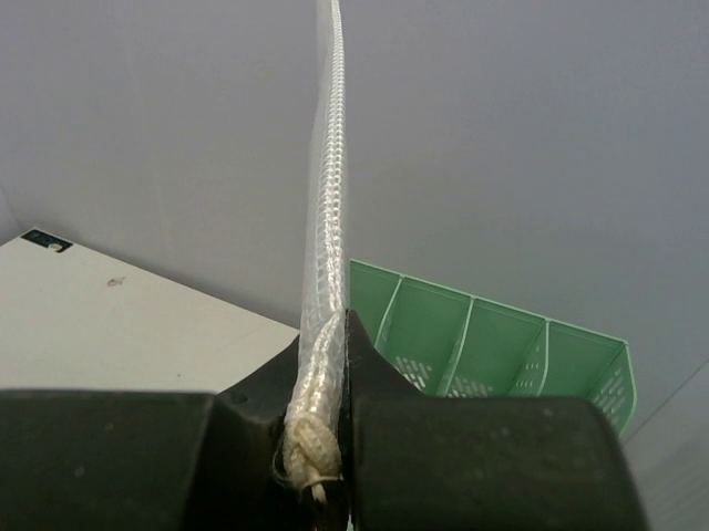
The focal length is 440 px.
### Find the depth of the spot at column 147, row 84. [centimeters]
Around 59.5 centimeters.

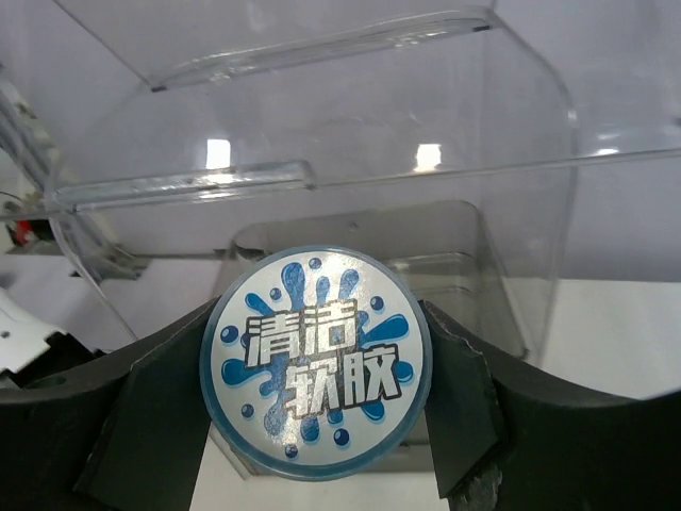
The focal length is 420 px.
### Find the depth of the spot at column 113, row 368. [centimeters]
Around 8.3 centimeters.

